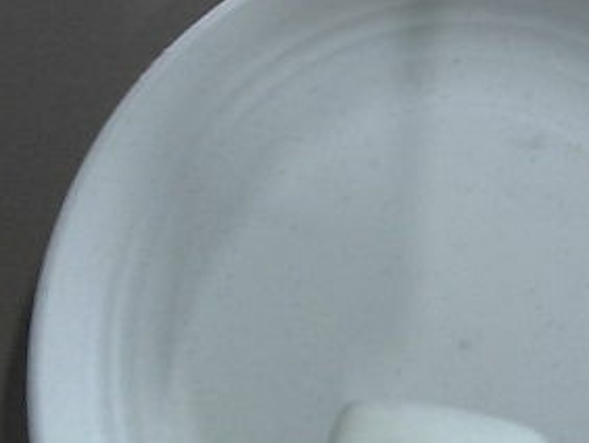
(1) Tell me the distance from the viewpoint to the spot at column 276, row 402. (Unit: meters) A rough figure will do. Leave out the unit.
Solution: 0.25
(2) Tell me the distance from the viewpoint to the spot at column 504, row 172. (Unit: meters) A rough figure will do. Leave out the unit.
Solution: 0.25
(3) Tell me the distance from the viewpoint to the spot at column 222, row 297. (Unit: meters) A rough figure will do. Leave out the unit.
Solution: 0.25
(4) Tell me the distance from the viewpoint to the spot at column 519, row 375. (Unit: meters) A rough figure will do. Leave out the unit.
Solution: 0.25
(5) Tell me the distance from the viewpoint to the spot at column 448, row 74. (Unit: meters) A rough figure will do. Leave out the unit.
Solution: 0.25
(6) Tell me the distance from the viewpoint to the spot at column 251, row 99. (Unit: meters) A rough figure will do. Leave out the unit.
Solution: 0.24
